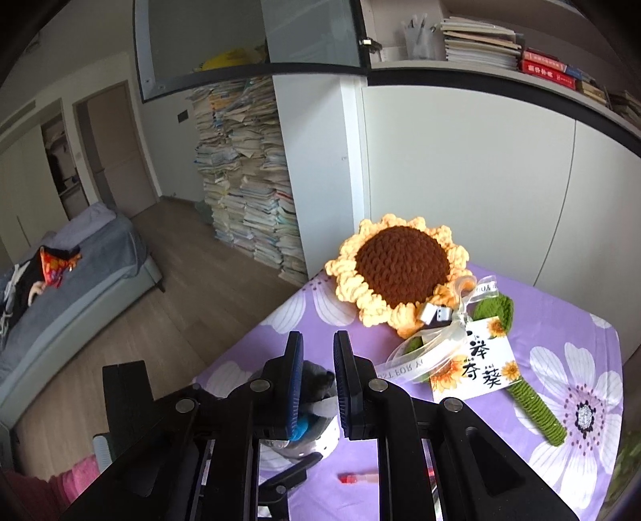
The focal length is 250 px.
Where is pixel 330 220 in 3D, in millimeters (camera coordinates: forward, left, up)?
(746, -36, 164)

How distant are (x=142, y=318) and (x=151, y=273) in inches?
10.26

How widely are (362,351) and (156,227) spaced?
2641mm

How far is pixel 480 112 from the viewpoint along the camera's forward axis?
35.1cm

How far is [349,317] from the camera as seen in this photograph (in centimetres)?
33.4

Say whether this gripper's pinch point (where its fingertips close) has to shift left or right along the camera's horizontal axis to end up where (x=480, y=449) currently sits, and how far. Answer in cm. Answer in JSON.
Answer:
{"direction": "right", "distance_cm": 4.7}

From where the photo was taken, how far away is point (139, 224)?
2397 mm

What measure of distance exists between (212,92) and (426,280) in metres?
1.25

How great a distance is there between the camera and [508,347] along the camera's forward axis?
0.21m

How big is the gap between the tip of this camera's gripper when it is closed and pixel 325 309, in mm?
223

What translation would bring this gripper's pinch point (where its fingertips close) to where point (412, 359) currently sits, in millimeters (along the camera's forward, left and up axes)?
(92, -92, -47)

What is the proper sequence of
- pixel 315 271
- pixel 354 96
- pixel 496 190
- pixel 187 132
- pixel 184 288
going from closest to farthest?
pixel 496 190, pixel 354 96, pixel 315 271, pixel 184 288, pixel 187 132

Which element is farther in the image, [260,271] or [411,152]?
[260,271]

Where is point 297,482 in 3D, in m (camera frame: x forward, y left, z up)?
(0.138, 0.016, -0.158)

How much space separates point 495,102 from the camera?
0.31 m

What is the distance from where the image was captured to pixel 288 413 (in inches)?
2.73

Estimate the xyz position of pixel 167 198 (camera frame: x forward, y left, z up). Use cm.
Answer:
(292.2, 214.0, 107.9)

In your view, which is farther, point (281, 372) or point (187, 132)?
point (187, 132)

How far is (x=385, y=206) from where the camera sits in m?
0.67

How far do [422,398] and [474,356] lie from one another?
0.239 ft

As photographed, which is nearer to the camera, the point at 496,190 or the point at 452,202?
the point at 496,190

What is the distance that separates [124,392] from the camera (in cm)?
8.1

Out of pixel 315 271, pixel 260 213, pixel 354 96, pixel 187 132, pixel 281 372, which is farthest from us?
pixel 187 132

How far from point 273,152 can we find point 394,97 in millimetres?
511

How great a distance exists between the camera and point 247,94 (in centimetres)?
75.2

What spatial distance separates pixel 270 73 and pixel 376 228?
32.3 cm

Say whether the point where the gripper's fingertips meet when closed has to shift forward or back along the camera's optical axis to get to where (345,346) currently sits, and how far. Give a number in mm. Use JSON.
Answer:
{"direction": "back", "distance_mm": 23}
